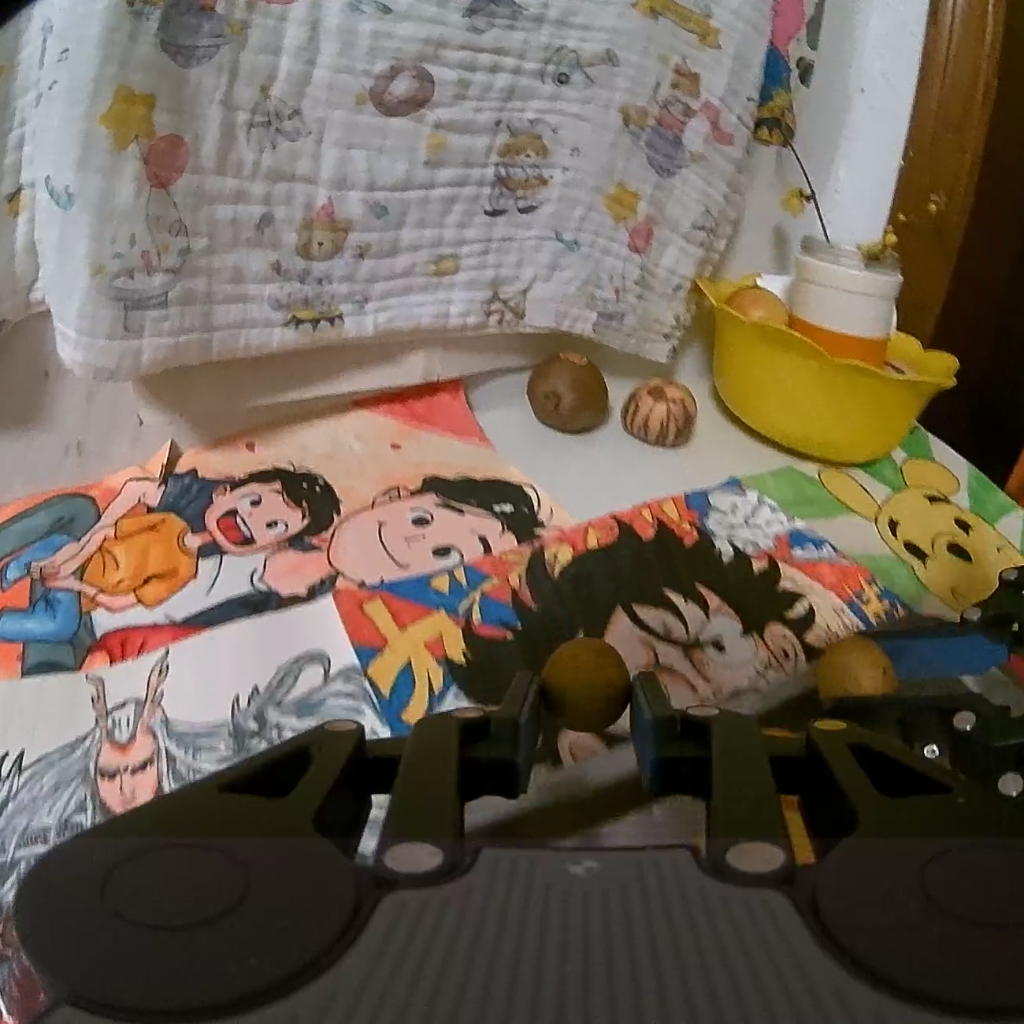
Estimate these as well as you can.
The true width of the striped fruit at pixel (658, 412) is 5 centimetres.
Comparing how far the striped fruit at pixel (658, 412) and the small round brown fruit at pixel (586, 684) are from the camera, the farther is the striped fruit.
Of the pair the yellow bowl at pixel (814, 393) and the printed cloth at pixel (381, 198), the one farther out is the yellow bowl.
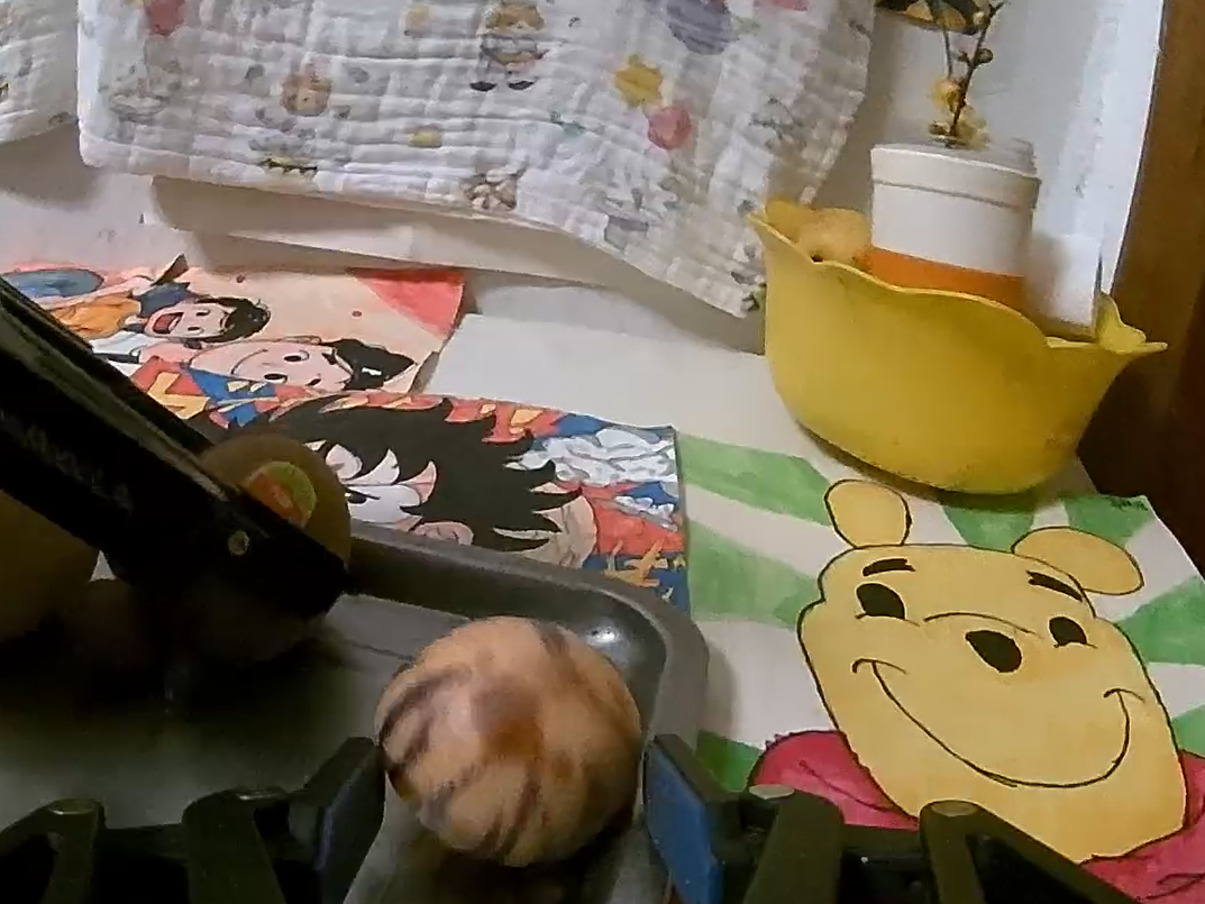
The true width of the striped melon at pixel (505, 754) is 4 centimetres.
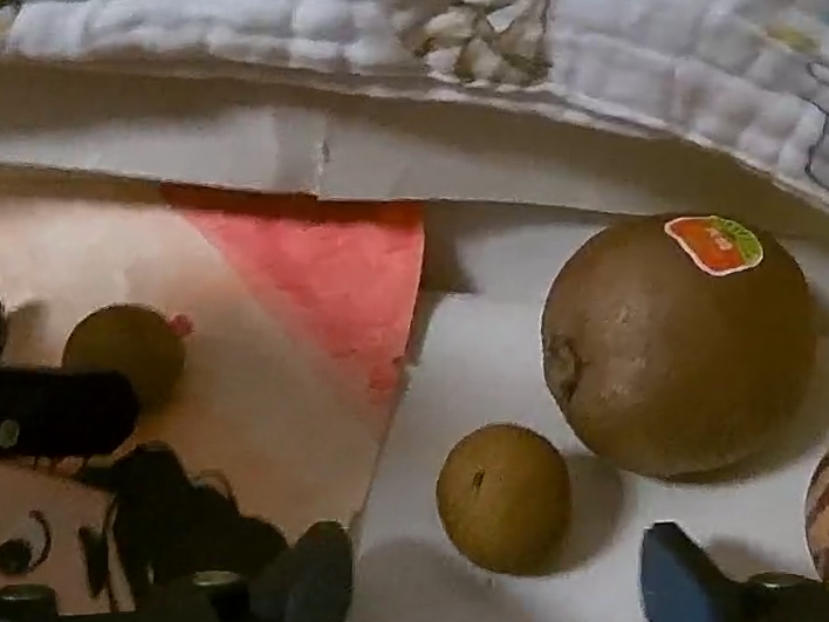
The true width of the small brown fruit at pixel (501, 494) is 3 centimetres.
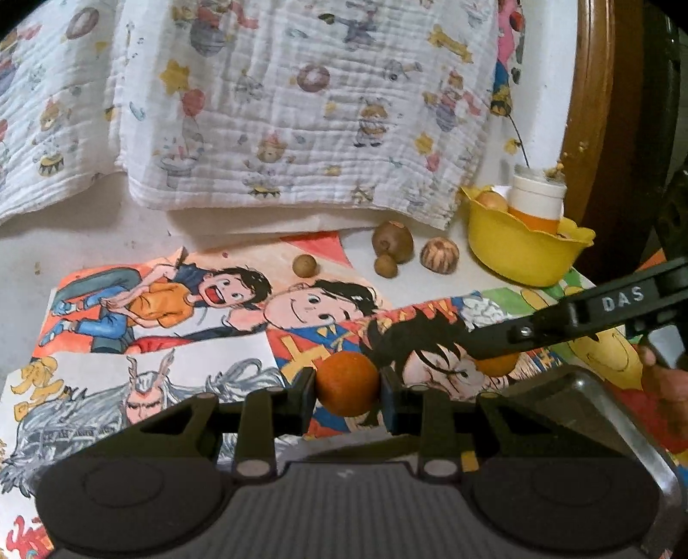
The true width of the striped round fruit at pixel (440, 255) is 5 centimetres.
